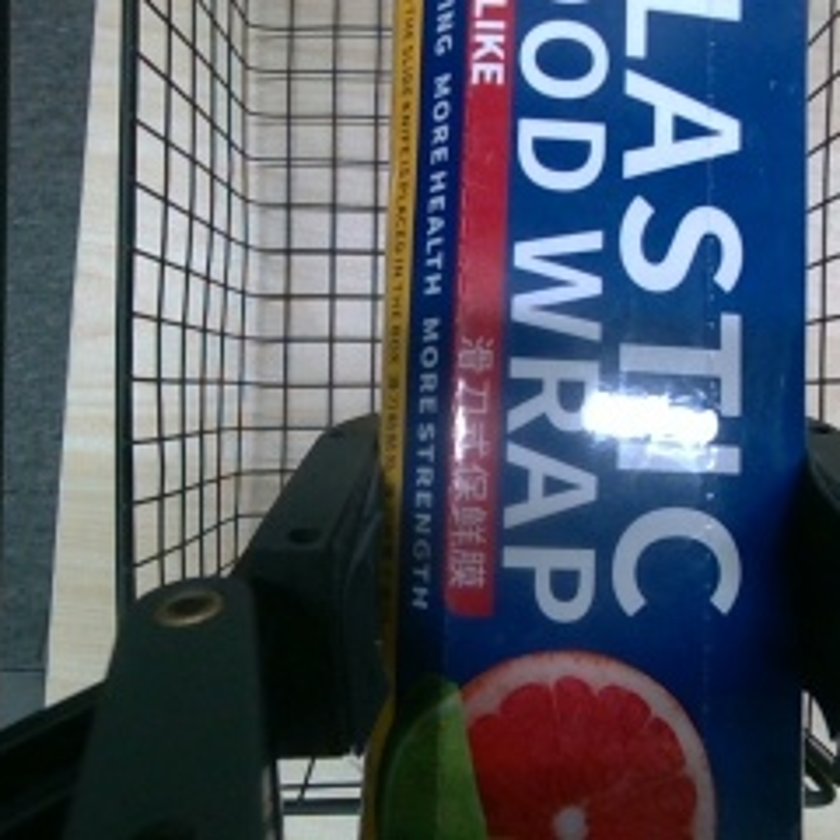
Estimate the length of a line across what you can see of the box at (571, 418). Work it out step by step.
Actual size ≈ 4.5 cm
Edges: (386, 417), (803, 421)
Size in the image = √((803 - 386)² + (421 - 417)²) = 417 px
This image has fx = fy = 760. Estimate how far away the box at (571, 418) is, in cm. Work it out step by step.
Depth = focal length × actual size / size in the image = 760 × 4.5 / 417 = 8.2 cm
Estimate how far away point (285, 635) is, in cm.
7.2
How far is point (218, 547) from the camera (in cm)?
22.0
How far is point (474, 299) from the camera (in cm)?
8.0
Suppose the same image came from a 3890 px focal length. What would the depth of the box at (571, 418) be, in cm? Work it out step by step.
Depth = focal length × actual size / size in the image = 3890 × 4.5 / 417 = 42.0 cm
